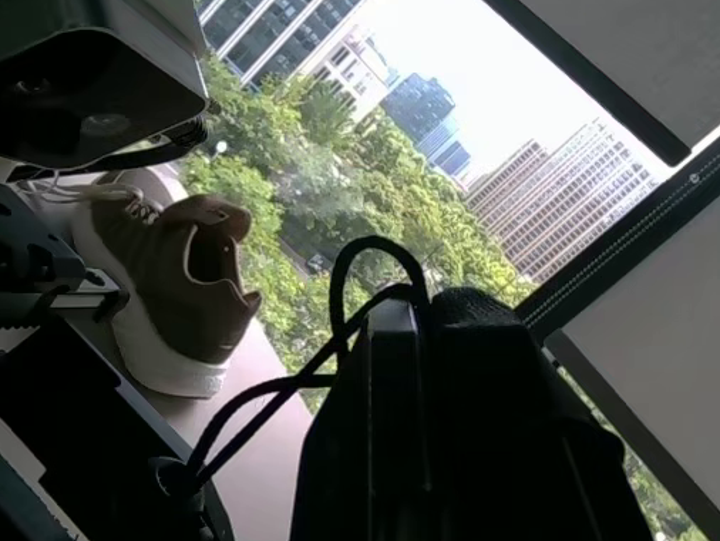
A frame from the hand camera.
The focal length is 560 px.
Point (500, 315) is how far from the camera? Reply in plain English.

It's roughly 3.0 inches from the lens.

Which of these two is further from the camera: point (4, 262), point (372, 335)? Reply in plain English.

Probably point (4, 262).

What is the distance between point (372, 335) and point (313, 449), measured point to point? Reply in plain English.

Just about 0.7 inches.

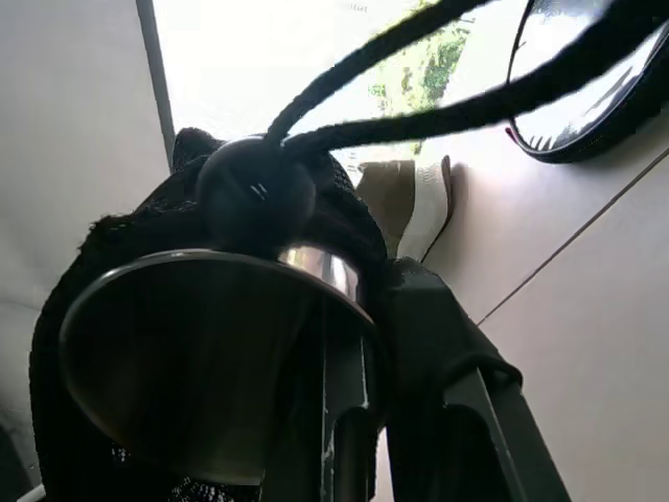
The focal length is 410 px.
Point (352, 238) is how far from the camera? Reply in plain English.

It's roughly 3.2 inches from the lens.

What is the distance between point (372, 163) and point (352, 238), measured point to point? Reply in plain English.

Just about 16.9 inches.

